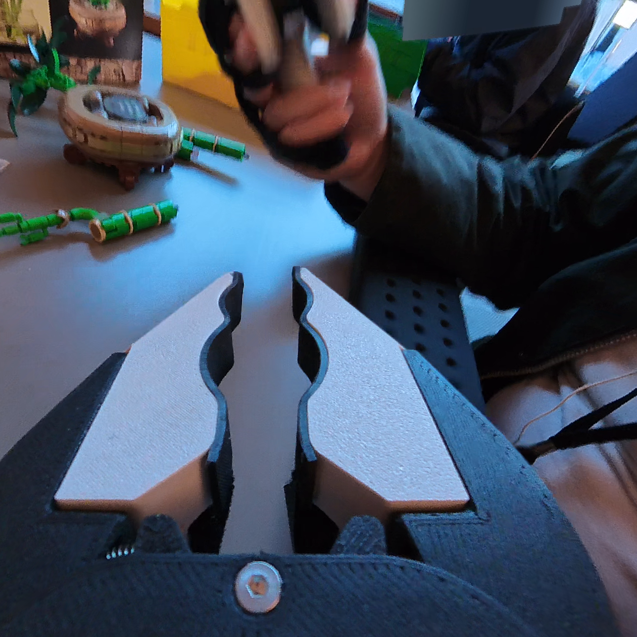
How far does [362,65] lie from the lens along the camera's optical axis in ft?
0.837

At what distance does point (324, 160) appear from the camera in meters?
0.267

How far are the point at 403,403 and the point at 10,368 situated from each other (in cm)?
20.1

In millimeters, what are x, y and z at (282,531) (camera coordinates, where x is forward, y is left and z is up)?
(185, 18, -98)

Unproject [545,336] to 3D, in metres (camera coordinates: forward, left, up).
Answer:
(0.367, -0.188, -0.015)

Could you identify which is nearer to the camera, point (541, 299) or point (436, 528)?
point (436, 528)

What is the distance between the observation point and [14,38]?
37.8cm

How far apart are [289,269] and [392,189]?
0.345 feet

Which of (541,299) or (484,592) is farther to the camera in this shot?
(541,299)

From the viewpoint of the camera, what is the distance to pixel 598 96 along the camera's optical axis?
123.4 centimetres

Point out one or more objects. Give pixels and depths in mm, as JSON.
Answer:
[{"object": "tan lego pot", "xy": [120, 129], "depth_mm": 289}, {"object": "green bamboo stalk", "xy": [112, 224], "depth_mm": 267}, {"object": "yellow box", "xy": [192, 45], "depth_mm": 508}]

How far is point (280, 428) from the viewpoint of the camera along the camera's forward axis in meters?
0.222

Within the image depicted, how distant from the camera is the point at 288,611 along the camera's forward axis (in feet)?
0.160

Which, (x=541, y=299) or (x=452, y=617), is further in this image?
(x=541, y=299)

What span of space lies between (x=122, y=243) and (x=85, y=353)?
0.107 meters

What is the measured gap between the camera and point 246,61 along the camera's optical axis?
0.206 m

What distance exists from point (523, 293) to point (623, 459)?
0.570 ft

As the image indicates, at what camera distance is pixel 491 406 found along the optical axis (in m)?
0.389
